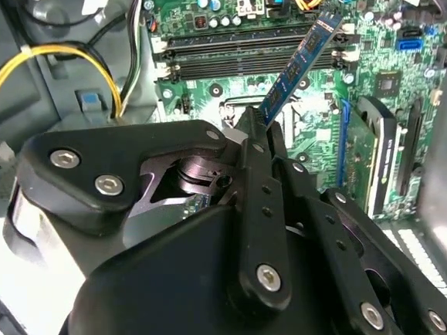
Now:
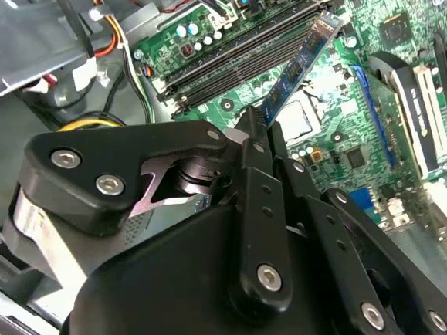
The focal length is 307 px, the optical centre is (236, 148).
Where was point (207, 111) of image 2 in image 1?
[194, 88]
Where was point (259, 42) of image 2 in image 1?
[271, 44]
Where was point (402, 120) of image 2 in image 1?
[372, 162]
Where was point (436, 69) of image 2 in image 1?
[406, 129]
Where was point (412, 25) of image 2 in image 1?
[401, 85]
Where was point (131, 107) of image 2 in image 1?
[118, 53]
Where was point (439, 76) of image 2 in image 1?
[404, 137]
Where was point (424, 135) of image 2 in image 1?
[382, 182]
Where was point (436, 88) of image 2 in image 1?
[399, 146]
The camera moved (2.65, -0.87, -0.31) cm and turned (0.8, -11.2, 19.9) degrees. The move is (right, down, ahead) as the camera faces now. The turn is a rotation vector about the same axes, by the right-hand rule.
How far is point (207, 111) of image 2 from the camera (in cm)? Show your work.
Same point in image 1: (194, 88)
Lens distortion: small
With the camera's turn undone = (194, 88) rotated by (-0.8, 11.2, -19.9) degrees = (236, 100)
Disparity in x = 236 - 207 = 29 px
Pixels from centre = 236 - 236 = 0 px
Depth = (focal length * move right - pixels from centre * move ahead) / disparity = (307 * 2.65 - 0 * (-0.31)) / 29 = (813.55 - 0) / 29 = 813.55 / 29 = 28.1 cm
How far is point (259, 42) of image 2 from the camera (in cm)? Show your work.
Same point in image 1: (271, 44)
Lens distortion: small
With the camera's turn undone = (271, 44) rotated by (-0.8, 11.2, -19.9) degrees = (294, 29)
Disparity in x = 294 - 259 = 35 px
Pixels from centre = 294 - 236 = 58 px
Depth = (focal length * move right - pixels from centre * move ahead) / disparity = (307 * 2.65 - 58 * (-0.31)) / 35 = (813.55 - (-17.98)) / 35 = 831.53 / 35 = 23.8 cm
